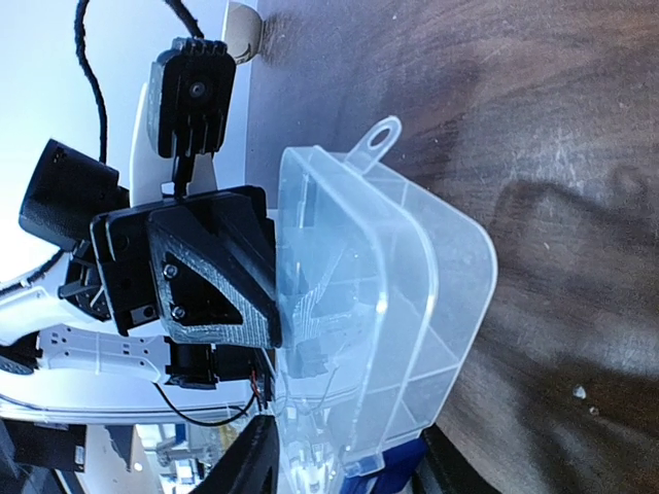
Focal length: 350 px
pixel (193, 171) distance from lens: 16.6 cm.
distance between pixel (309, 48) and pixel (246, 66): 43.2 cm.
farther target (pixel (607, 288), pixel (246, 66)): Pixel (246, 66).
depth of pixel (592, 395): 6.4 cm.
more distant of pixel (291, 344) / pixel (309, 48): Pixel (309, 48).
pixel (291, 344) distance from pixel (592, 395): 9.1 cm.
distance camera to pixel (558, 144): 7.4 cm.
